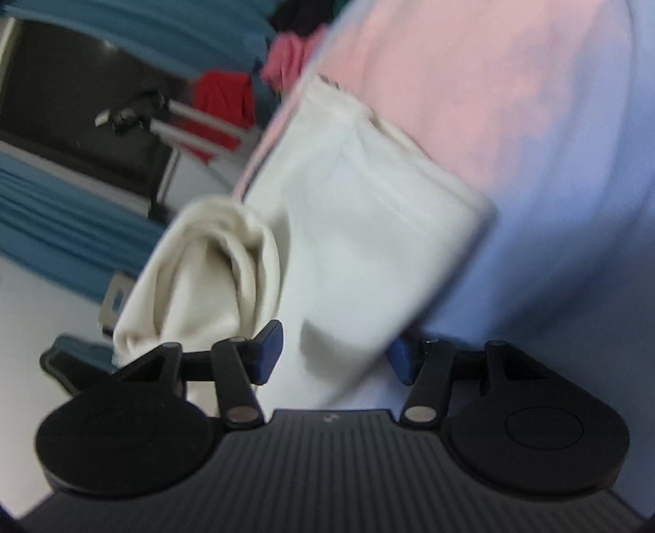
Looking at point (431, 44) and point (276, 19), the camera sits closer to point (431, 44).
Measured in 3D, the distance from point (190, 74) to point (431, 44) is 125.8 cm.
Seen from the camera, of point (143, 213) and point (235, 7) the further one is point (143, 213).
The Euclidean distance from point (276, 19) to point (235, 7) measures 19.6 cm.
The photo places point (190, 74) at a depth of 102.1 cm.
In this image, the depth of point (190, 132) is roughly 97.7 cm.
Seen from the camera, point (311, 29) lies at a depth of 83.4 cm.
